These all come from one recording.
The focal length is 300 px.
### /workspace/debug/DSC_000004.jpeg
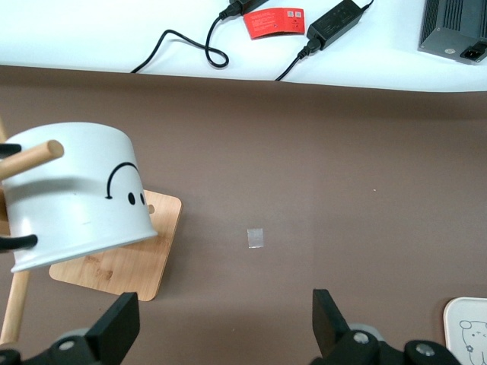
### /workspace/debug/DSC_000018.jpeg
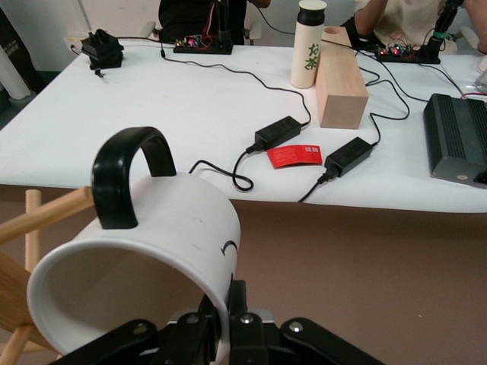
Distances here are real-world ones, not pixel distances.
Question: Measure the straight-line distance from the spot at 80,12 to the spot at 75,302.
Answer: 88.1 inches

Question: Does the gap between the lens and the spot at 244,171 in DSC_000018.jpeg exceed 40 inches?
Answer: no

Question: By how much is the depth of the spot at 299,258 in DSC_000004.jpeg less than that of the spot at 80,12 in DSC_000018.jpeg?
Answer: 53.8 inches

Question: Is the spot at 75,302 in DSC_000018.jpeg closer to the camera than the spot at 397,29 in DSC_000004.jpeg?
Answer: yes

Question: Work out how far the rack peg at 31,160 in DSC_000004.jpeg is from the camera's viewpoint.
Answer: 5.8 inches

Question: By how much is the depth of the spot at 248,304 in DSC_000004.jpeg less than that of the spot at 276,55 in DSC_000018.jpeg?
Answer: 21.3 inches

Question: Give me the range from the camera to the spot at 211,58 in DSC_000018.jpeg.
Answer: 38.1 inches

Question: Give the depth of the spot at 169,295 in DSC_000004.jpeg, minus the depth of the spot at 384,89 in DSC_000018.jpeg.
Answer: -16.1 inches

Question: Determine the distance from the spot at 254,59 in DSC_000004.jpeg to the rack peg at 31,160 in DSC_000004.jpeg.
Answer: 19.1 inches

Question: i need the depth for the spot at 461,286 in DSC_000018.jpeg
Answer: 17.8 inches

